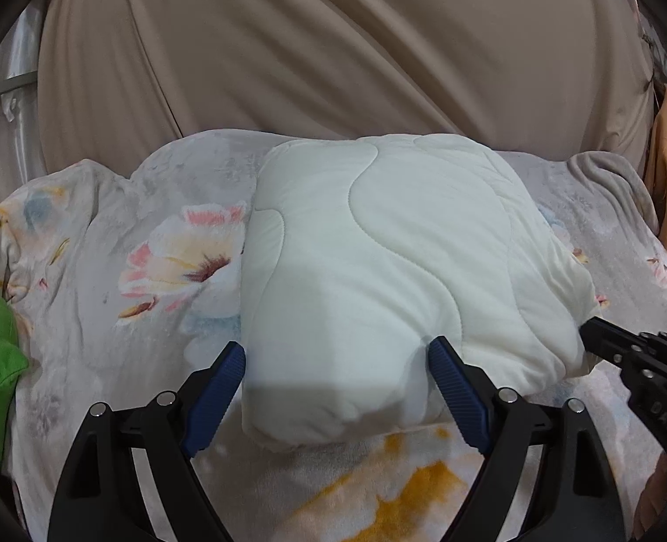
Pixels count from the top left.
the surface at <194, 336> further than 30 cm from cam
No.
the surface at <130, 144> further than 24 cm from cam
Yes.
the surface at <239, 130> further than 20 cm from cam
Yes.
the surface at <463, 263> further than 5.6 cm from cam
Yes.
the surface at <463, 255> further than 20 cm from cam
No.
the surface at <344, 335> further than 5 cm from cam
Yes.
